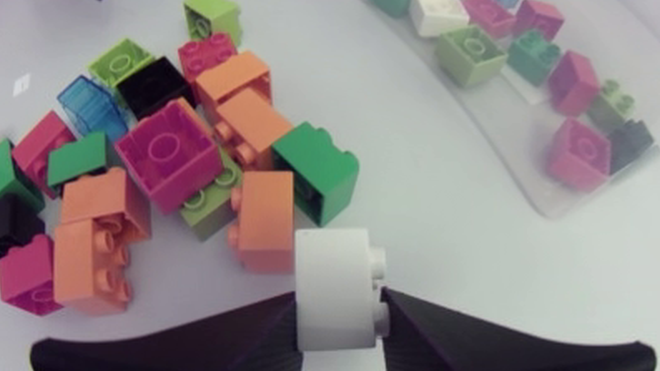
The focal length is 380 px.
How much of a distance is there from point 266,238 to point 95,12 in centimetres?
25.8

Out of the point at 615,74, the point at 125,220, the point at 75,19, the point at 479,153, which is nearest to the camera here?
the point at 615,74

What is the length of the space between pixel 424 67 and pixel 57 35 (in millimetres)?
282

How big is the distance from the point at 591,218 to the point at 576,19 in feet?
0.41

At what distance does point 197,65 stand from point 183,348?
0.17m

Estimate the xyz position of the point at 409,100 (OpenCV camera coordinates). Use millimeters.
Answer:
(45, -49, 209)

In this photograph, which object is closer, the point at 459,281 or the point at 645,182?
the point at 459,281

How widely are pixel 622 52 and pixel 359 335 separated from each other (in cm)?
12.7

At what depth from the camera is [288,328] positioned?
0.271 feet

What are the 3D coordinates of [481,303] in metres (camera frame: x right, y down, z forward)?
(0.067, 0.053, 0.154)

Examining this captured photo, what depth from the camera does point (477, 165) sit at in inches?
7.51

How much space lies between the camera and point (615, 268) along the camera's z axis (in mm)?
166

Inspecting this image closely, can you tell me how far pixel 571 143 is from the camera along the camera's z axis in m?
0.14

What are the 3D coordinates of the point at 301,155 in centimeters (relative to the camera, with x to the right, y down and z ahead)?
(-1.1, -1.2, 14.8)

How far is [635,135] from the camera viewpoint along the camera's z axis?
105 millimetres

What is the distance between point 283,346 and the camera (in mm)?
77

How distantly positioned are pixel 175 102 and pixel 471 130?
15.5 cm

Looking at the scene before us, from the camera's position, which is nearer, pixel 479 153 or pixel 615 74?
pixel 615 74

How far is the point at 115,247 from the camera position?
14.2cm

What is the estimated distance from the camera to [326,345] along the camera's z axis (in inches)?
3.63

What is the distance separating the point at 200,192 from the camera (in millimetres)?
144

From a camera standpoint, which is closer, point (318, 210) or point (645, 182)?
point (318, 210)

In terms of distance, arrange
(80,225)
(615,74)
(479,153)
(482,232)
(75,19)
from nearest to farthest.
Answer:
1. (615,74)
2. (80,225)
3. (482,232)
4. (479,153)
5. (75,19)
